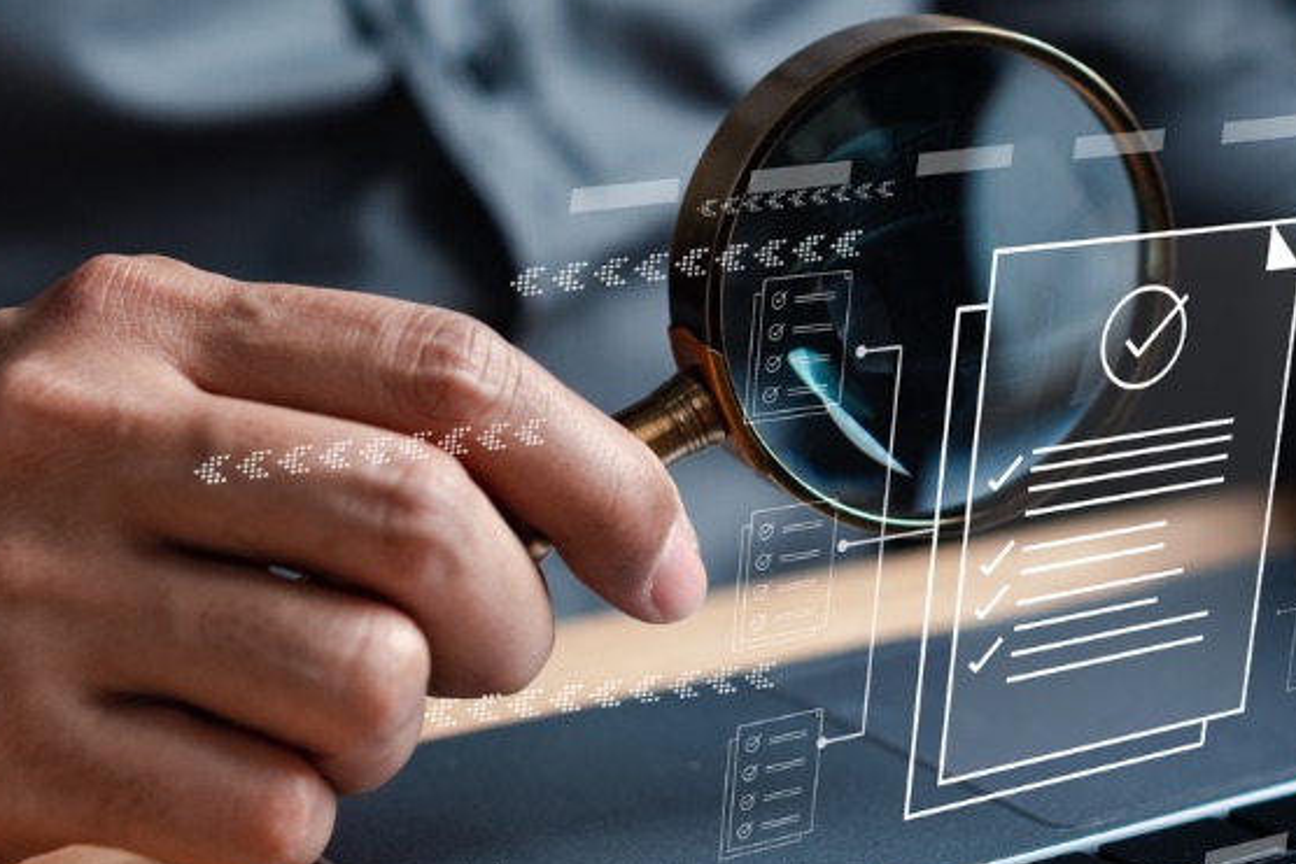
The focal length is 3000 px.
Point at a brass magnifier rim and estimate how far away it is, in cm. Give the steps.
Position in the image: (730, 178)
Edge pixels: (651, 443), (1019, 33)
Apparent span = √((1019 − 651)² + (443 − 33)²) = 551 px
True span ≈ 7.9 cm
Distance from the camera = focal length × true span ÷ apparent span = 3000 × 7.9 ÷ 551 = 43.0 cm
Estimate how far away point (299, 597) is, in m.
0.413
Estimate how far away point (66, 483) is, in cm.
41.8
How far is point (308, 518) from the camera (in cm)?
41.0
